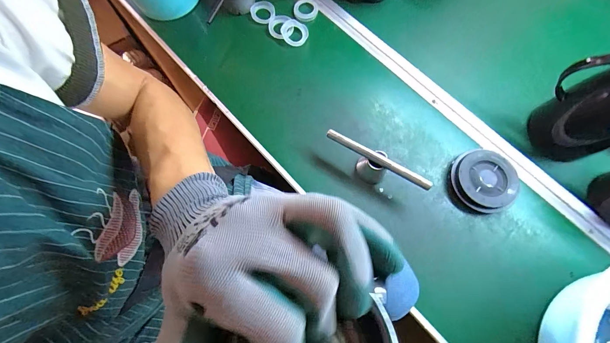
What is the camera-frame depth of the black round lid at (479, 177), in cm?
52.7
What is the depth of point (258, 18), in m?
0.650
